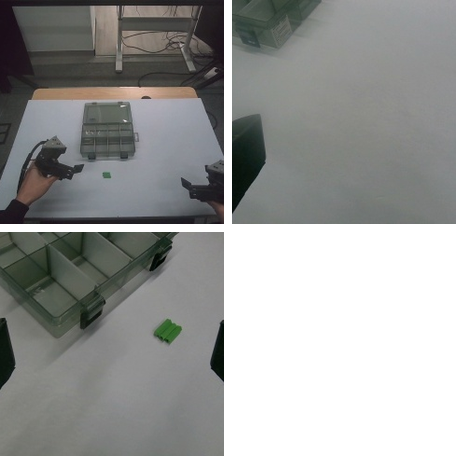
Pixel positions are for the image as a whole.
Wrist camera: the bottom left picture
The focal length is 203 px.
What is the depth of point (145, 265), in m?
0.230
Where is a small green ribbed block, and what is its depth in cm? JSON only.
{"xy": [167, 330], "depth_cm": 21.0}
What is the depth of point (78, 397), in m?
0.170
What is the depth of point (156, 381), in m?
0.188
